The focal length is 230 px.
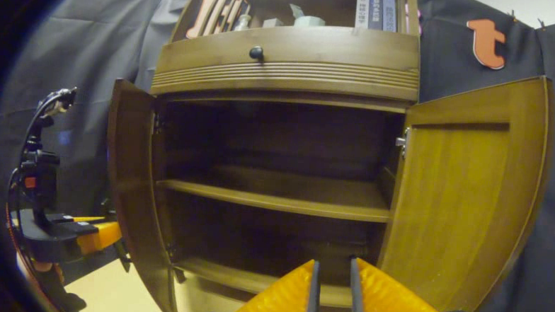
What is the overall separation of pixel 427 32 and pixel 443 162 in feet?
2.55

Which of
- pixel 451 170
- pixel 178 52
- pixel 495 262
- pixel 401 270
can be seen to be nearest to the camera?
pixel 495 262

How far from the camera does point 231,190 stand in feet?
1.60

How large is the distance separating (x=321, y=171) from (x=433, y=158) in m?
0.46

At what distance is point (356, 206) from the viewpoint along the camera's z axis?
40.7 centimetres

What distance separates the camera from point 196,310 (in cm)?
41.1

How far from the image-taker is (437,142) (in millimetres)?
192

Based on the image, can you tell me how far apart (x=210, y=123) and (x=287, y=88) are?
0.40m

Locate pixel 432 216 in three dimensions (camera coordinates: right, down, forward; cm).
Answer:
(15.3, 6.9, 18.0)

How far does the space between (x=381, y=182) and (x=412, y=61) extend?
338 mm

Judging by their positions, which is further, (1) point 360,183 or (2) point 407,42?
(1) point 360,183

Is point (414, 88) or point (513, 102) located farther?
point (414, 88)

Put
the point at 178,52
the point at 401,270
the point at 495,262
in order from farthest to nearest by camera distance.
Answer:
the point at 178,52 > the point at 401,270 > the point at 495,262

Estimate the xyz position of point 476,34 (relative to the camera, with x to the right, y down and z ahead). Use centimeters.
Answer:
(70.0, -56.6, 49.2)

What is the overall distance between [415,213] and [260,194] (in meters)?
0.32

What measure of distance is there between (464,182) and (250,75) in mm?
349

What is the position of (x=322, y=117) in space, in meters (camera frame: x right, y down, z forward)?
(0.127, -0.130, 0.642)

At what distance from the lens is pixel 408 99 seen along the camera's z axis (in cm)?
28.8

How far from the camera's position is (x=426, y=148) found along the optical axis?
0.22 metres

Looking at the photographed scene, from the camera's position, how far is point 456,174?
14.5 centimetres

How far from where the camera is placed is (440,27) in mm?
563

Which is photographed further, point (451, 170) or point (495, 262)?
point (451, 170)

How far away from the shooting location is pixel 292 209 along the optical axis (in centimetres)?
40.8
